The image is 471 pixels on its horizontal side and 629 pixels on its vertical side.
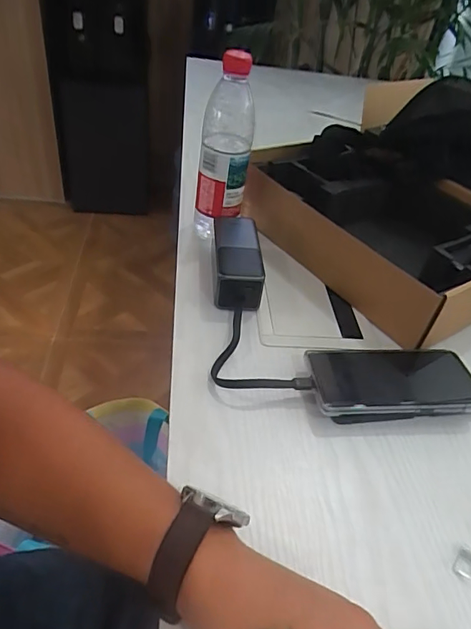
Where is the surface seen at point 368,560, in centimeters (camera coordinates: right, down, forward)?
(9.9, 18.3, 35.1)

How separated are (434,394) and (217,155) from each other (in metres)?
0.34

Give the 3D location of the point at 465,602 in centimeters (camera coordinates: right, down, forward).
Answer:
(16.2, 20.2, 33.3)

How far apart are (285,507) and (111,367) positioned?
106.0cm

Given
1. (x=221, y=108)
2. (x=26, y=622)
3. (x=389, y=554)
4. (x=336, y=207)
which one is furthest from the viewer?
(x=336, y=207)

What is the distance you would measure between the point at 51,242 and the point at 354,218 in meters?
1.25

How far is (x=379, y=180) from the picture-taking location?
0.68 metres

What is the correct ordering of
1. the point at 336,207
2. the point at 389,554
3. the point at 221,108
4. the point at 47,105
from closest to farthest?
1. the point at 389,554
2. the point at 221,108
3. the point at 336,207
4. the point at 47,105

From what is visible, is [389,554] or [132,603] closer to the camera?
[389,554]

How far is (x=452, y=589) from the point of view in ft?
1.11

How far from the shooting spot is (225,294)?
1.697ft

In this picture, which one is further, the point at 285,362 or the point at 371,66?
the point at 371,66

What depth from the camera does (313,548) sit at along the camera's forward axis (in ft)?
1.15

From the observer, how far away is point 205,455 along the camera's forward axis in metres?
0.40

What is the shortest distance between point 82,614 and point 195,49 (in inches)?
49.31

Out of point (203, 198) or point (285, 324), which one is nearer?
point (285, 324)

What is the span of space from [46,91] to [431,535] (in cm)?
169.5

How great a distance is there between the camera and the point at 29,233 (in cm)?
168.8

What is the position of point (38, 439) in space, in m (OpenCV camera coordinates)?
(-0.127, 0.081, 0.304)

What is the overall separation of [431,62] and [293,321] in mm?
1734

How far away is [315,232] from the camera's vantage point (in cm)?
58.2

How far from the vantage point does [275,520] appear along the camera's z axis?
36.3 cm

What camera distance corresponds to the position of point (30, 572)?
1.451ft
